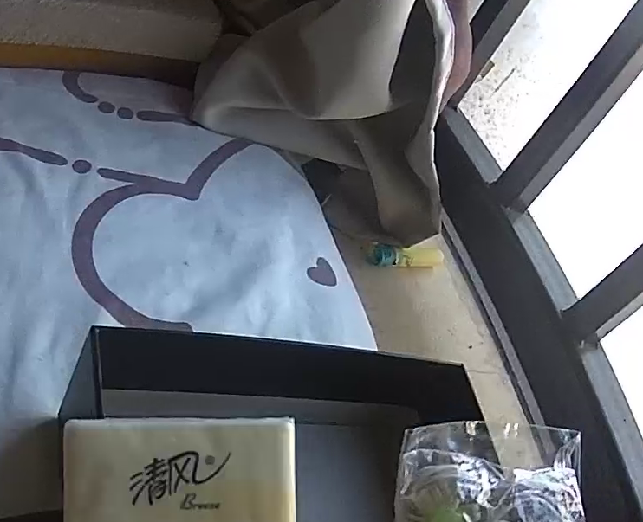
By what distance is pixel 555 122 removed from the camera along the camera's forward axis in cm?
46.2

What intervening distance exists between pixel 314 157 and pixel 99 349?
0.33 m

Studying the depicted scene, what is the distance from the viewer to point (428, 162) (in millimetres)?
502

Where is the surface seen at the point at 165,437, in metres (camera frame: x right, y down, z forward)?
(-0.033, 0.037, 0.131)

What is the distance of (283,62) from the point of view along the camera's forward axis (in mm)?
479

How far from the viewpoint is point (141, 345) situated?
0.25m

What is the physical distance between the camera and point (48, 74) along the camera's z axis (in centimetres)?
45.1

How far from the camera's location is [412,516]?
0.697ft

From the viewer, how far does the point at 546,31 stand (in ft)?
1.69

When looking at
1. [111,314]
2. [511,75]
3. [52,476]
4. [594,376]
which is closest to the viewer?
[52,476]

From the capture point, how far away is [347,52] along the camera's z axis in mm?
437

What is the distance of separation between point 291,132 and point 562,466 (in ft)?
1.13

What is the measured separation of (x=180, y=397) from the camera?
0.29m

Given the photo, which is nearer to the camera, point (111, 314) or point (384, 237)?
point (111, 314)

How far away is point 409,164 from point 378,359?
0.25 meters

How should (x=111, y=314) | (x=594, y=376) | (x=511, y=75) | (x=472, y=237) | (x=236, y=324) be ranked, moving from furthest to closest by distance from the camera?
(x=511, y=75)
(x=472, y=237)
(x=594, y=376)
(x=236, y=324)
(x=111, y=314)

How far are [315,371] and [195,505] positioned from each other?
0.591 feet

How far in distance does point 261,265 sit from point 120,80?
0.661ft

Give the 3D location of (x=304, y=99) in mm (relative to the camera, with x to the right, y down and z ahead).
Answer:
(-8, -122, 478)

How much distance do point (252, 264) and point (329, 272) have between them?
0.06m

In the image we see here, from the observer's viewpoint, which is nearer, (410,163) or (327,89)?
(327,89)

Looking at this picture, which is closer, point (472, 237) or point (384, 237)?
point (472, 237)

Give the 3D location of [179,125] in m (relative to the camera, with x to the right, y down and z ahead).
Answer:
(-0.101, -0.104, 0.472)
